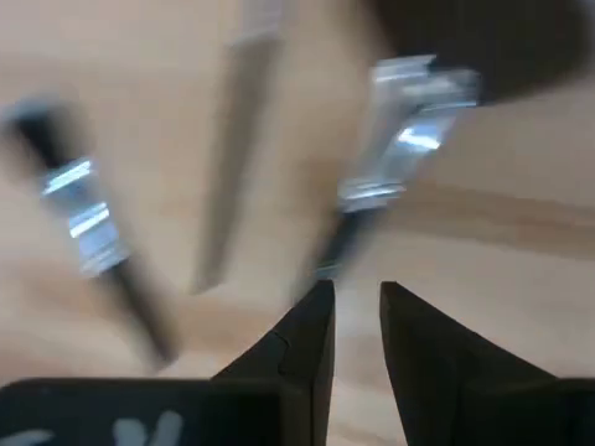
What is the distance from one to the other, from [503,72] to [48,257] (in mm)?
207

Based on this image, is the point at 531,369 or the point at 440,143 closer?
the point at 531,369

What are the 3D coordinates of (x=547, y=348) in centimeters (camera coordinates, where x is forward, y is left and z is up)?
(15.2, -9.8, -4.9)

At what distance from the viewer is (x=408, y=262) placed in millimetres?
147

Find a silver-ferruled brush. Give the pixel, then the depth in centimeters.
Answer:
[398, 136], 12.3 centimeters

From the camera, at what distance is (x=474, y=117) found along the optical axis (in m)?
0.11

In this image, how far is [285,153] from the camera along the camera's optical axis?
0.447 ft

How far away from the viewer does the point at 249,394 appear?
0.119 feet

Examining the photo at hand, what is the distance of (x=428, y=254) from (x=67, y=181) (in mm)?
146

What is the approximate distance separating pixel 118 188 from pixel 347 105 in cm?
9.9

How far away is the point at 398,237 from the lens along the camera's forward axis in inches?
5.61

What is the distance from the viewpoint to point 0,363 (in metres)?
0.27

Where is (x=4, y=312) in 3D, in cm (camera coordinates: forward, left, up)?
(23.9, 16.8, -5.2)

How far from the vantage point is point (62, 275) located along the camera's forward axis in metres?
0.20

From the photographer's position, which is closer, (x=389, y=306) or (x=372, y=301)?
(x=389, y=306)

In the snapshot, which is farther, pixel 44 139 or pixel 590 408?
pixel 44 139

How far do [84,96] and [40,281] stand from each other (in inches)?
4.59

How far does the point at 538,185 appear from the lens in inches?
4.70
